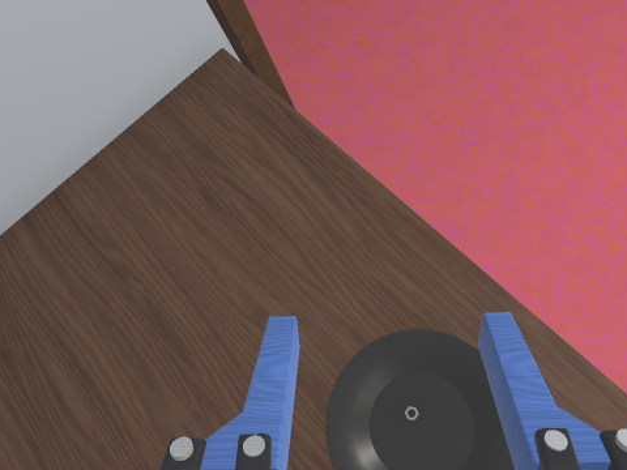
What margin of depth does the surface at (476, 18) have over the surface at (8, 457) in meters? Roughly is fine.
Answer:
The surface at (476, 18) is farther by 1.0 meters.
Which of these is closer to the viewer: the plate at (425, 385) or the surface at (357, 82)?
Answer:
The plate at (425, 385) is closer.
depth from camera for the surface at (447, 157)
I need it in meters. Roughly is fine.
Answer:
1.3 meters.
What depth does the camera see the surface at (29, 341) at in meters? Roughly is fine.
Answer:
I'd estimate 0.5 meters.
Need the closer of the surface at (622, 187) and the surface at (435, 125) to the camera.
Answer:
The surface at (622, 187), it seems.
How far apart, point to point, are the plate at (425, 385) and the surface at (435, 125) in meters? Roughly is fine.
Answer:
~1.1 meters
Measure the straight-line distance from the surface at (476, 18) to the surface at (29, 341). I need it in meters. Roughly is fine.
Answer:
Straight line: 1.4 meters.
